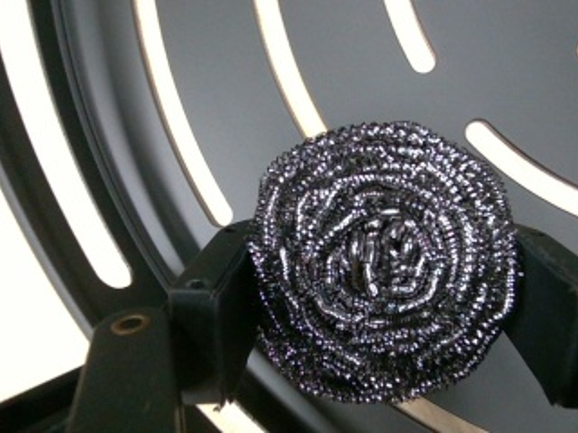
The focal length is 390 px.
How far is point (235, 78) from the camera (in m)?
0.128
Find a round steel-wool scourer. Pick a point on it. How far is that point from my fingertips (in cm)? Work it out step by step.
Where the fingertips would meet: pixel (370, 239), depth ≈ 11.2 cm
Round steel-wool scourer: pixel (383, 249), depth ≈ 7.6 cm
Forward = object depth - fingertip depth = 7.6 - 11.2 = -3.6 cm
Right of the fingertips ≈ 0.0 cm
Down from the fingertips ≈ 0.0 cm
Distance = sqrt(forward^2 + right^2 + down^2) = sqrt((-3.6)^2 + 0.0^2 + 0.0^2) = 3.6 cm
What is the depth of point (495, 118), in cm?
12.2
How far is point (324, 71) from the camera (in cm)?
12.6
